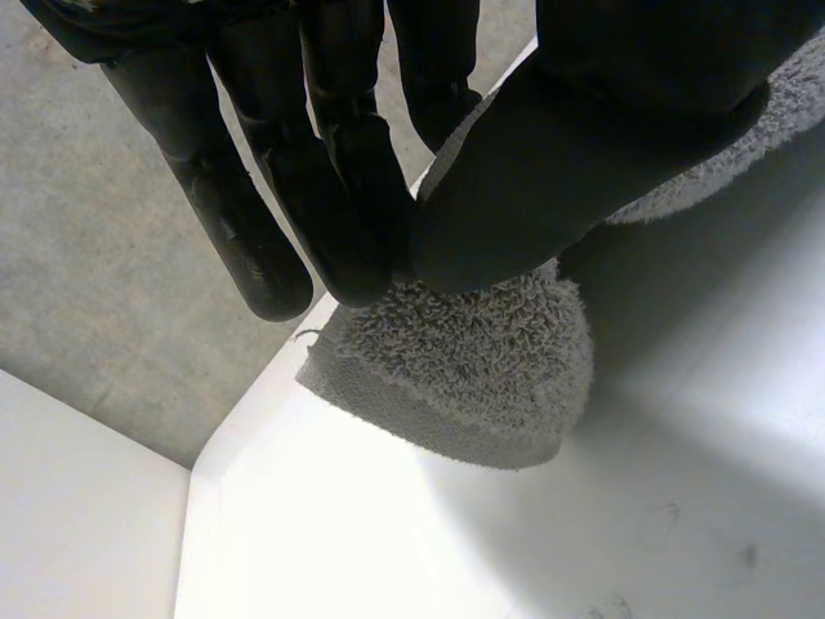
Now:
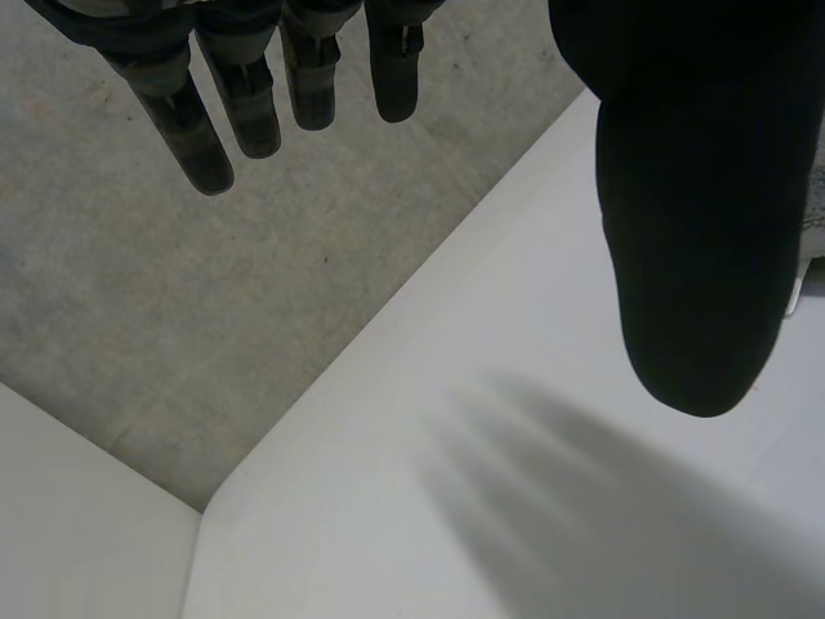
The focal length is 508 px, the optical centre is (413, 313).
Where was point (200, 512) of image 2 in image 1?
[189, 469]
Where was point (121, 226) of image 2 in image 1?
[79, 183]
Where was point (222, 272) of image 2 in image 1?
[189, 227]
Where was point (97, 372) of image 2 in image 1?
[69, 335]
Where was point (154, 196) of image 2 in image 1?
[110, 150]
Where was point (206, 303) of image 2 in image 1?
[176, 259]
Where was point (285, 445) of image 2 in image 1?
[268, 394]
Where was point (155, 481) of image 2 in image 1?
[140, 442]
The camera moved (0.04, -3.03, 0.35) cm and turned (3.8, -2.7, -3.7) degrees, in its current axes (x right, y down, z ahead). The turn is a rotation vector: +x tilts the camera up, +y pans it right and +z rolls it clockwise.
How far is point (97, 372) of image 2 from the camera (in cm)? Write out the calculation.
Match in image 1: (69, 335)
Lens distortion: small
Corrected for the turn = (69, 335) rotated by (-3.8, 2.7, 3.7) degrees = (100, 347)
Parallax in y = 347 − 372 = -25 px
Pixels from centre = 347 − 313 = 34 px
Depth = (focal length × move down − pixels from centre × move ahead) ÷ parallax = (508 × (-3.03) − 34 × 0.35) ÷ (-25) = (-1539.24 − 11.9) ÷ (-25) = -1551.14 ÷ (-25) = 62.0 cm
